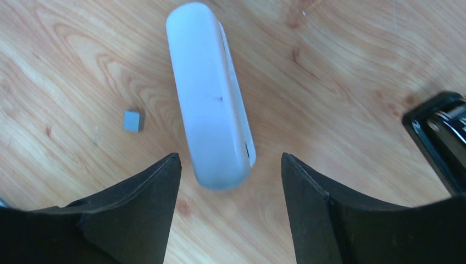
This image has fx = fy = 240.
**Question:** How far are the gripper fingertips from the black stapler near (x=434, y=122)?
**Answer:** About 121 millimetres

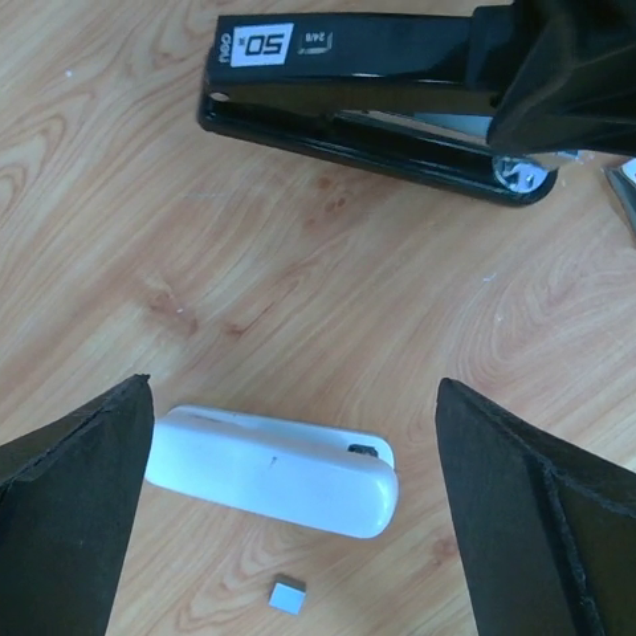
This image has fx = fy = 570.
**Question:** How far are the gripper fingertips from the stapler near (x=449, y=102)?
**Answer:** About 101 millimetres

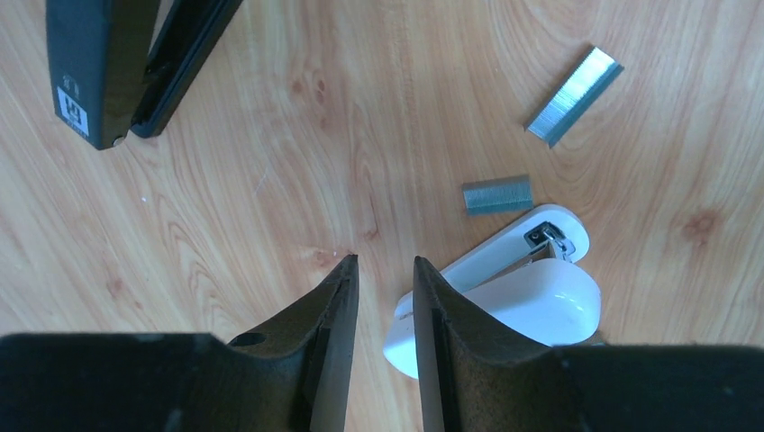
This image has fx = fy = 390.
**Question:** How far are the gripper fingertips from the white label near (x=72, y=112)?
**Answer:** About 144 millimetres

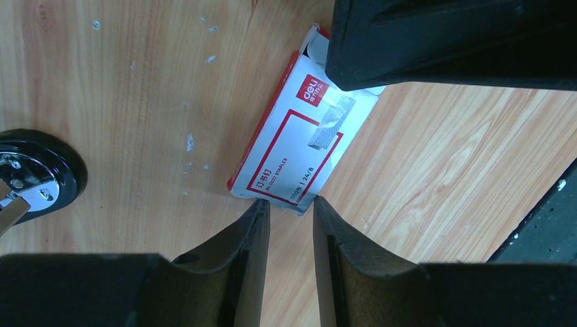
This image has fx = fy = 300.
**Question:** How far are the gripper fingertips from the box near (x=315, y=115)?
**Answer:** About 49 millimetres

